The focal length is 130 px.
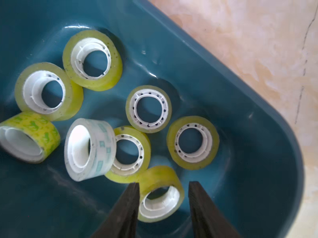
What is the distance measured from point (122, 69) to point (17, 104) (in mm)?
97

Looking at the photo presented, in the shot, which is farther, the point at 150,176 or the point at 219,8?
the point at 219,8

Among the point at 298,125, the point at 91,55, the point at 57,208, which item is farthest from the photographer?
the point at 298,125

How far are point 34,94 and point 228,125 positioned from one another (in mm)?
184

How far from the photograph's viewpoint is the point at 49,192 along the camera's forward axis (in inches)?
4.72

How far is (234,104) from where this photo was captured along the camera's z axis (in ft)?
0.329

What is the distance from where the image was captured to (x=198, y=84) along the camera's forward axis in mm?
111

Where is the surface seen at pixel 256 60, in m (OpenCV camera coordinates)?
(0.114, -0.063, 0.153)

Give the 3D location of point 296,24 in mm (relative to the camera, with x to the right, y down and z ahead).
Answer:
(165, -106, 156)

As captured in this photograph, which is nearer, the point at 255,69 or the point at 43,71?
the point at 43,71

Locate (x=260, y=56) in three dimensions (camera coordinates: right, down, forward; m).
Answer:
(0.119, -0.068, 0.153)

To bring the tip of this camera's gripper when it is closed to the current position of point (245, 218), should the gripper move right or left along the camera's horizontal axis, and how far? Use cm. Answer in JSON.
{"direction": "right", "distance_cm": 6.4}

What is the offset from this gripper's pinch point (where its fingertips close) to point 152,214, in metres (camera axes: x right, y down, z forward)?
(-0.007, 0.030, 0.025)

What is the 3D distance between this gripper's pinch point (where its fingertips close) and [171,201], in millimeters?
36

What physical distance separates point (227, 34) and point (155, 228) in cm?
21.6

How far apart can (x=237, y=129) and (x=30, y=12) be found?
20.1cm

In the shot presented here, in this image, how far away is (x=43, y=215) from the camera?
0.343 feet

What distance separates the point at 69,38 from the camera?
135mm

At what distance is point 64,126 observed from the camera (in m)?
0.137

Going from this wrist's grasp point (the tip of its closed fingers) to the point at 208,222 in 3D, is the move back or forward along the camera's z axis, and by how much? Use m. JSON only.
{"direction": "back", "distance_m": 0.035}

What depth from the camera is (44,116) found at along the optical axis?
121mm

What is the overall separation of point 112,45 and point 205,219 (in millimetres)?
139

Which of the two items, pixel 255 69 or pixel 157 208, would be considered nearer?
pixel 157 208

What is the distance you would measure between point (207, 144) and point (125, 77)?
0.339 ft

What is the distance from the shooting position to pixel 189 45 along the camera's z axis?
0.276ft

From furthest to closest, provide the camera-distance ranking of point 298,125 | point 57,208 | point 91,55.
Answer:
point 298,125 > point 91,55 > point 57,208

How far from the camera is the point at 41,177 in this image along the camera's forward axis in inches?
4.99
